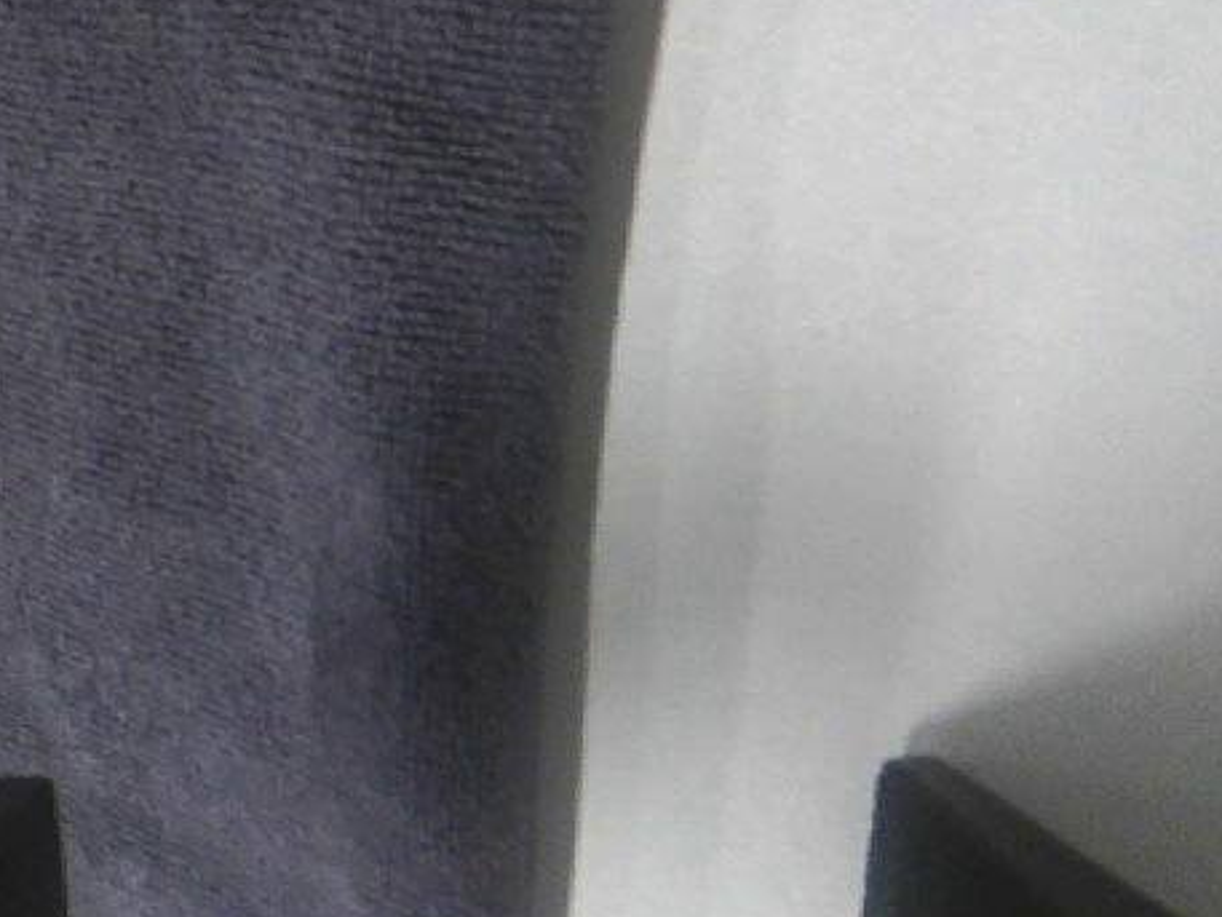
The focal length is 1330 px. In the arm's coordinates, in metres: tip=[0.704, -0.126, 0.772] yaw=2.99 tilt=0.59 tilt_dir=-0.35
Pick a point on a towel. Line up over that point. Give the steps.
Towel: at (116, 434)
Going straight down, the gripper lands at: (548, 797)
Error right in the picture: about -0.055 m
Error up in the picture: about 0.031 m
Picture right, in the arm's axes = (cos(yaw), sin(yaw)) = (cos(2.99), sin(2.99)) = (-0.989, 0.151)
Picture up, in the arm's axes = (-sin(yaw), cos(yaw)) = (-0.151, -0.989)
Move = error right * picture right + error up * picture up = -0.055 * (-0.989, 0.151) + 0.031 * (-0.151, -0.989) = (0.050, -0.039) m
New position = tip + move = (0.704, -0.126) + (0.050, -0.039) = (0.754, -0.165) m
Length of the move = sqrt(0.050^2 + (-0.039)^2) = 0.063 m
Lined up before moving (within 0.02 m)? 0.063 >= 0.02, so no
